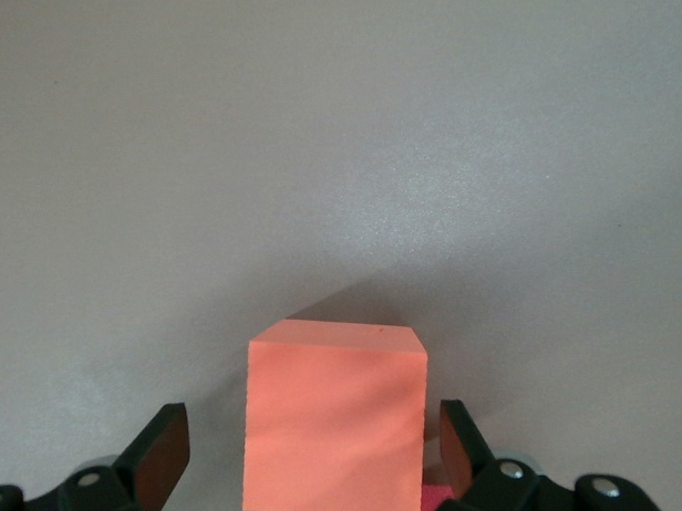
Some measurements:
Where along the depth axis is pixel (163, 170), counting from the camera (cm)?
It's roughly 21.4 cm from the lens.
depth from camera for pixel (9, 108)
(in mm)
Approximately 221 mm.
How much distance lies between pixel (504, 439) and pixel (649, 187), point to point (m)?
Roughly 0.136 m.
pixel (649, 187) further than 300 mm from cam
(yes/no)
No
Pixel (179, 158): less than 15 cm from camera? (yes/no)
No
